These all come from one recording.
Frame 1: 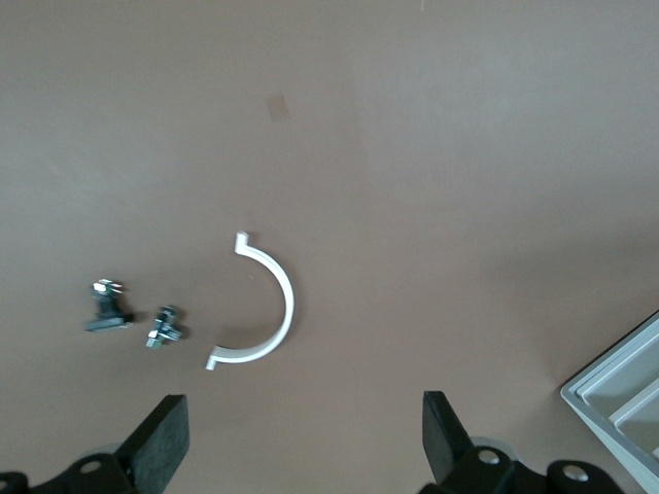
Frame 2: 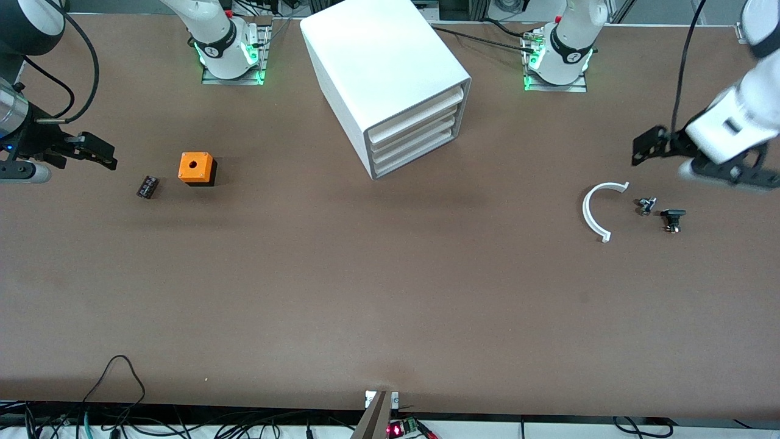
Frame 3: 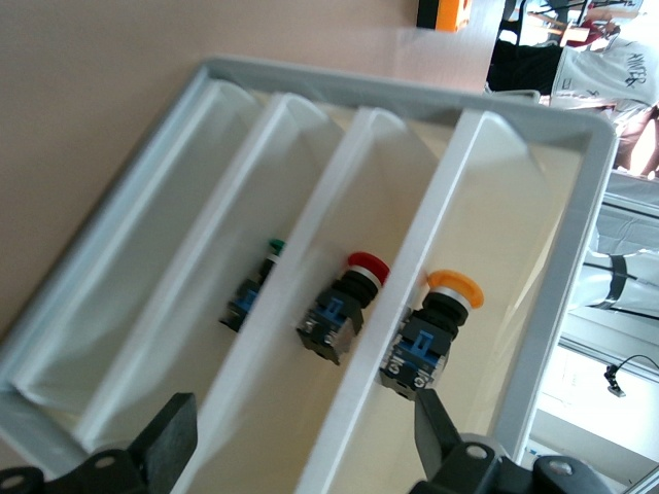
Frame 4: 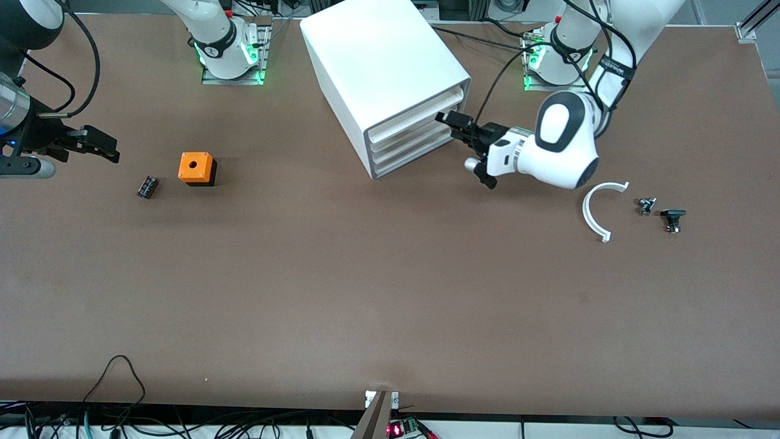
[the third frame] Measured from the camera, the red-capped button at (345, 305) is 0.231m away.
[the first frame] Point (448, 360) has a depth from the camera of 0.572m.
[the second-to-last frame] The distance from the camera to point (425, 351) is 0.200m.
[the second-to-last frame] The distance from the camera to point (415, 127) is 0.264m.
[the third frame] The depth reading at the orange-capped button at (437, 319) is 0.211m.
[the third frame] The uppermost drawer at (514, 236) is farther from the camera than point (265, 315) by 0.044m.
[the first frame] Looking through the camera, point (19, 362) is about 0.552m away.
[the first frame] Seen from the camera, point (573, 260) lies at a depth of 0.548m.
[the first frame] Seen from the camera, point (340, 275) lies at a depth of 0.542m.
